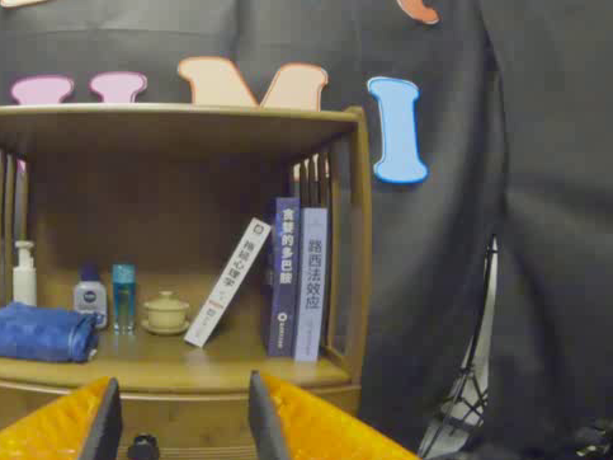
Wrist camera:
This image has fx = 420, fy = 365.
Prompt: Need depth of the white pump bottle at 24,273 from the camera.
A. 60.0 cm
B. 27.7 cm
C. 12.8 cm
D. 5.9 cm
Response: A. 60.0 cm

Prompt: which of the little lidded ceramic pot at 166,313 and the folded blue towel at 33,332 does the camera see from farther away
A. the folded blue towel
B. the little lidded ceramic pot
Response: B. the little lidded ceramic pot

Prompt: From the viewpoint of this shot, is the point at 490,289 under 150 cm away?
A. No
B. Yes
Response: B. Yes

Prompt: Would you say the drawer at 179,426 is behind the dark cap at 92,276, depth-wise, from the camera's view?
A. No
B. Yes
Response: A. No

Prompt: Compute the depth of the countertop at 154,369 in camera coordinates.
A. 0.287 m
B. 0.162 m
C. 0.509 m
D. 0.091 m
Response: C. 0.509 m

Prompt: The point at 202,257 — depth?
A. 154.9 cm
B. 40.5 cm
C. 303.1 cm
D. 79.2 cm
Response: D. 79.2 cm

